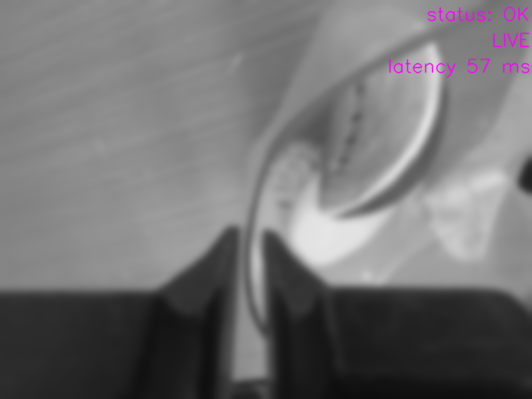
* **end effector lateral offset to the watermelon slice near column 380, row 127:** right 7.6 cm
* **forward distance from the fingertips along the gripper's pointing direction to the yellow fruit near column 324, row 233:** 5.2 cm
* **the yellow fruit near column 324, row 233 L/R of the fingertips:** right
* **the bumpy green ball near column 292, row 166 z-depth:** 28.6 cm
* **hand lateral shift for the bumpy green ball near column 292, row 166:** right 3.3 cm
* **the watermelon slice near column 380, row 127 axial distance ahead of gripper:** 7.7 cm
